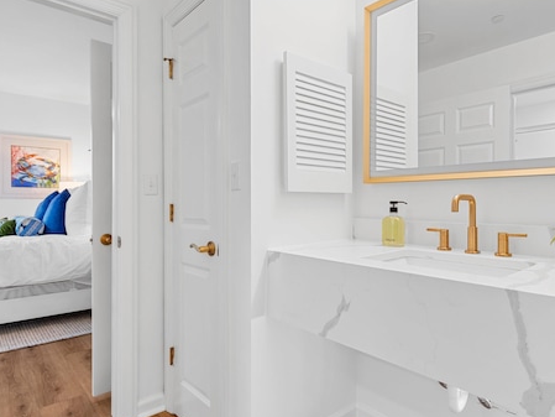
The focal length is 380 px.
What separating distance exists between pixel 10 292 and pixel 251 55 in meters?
3.07

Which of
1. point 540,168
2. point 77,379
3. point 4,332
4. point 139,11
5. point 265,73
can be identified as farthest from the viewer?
point 4,332

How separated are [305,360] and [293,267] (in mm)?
489

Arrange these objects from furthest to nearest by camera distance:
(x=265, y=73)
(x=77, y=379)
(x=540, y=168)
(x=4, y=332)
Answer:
(x=4, y=332) → (x=77, y=379) → (x=265, y=73) → (x=540, y=168)

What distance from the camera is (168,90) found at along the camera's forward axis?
6.51 feet

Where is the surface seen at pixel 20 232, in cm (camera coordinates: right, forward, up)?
(-233, 357, -21)

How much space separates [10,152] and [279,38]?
5037 mm

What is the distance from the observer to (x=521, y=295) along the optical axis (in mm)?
796

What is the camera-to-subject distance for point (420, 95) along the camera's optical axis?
155 cm

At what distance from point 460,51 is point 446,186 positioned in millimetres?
516

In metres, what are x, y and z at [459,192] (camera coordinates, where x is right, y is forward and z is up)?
(0.70, 1.45, 0.06)

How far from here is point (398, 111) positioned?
165cm

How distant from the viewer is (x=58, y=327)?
335cm

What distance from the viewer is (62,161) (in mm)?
5563

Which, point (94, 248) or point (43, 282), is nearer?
point (94, 248)

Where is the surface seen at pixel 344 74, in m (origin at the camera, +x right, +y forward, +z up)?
(0.29, 1.65, 0.58)

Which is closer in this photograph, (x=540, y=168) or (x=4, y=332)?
(x=540, y=168)

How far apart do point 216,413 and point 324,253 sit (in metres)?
0.86

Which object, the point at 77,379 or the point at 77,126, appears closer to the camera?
the point at 77,379

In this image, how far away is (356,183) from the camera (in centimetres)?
184

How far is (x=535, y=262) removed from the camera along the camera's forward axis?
3.75 feet

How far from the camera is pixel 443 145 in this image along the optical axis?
4.84 feet

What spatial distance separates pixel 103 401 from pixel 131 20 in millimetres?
2007
